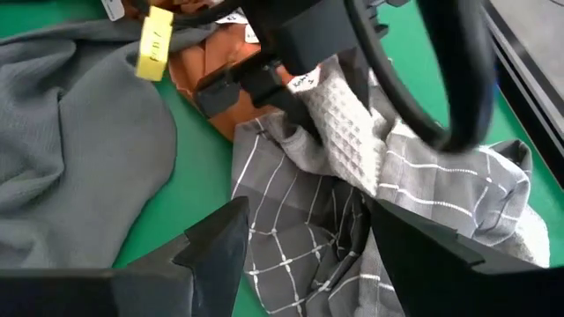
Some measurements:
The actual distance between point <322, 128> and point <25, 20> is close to 14.0 in.
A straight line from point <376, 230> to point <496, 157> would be 6.6 in long.
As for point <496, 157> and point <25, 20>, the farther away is point <25, 20>.
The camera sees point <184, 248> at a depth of 2.6 in.
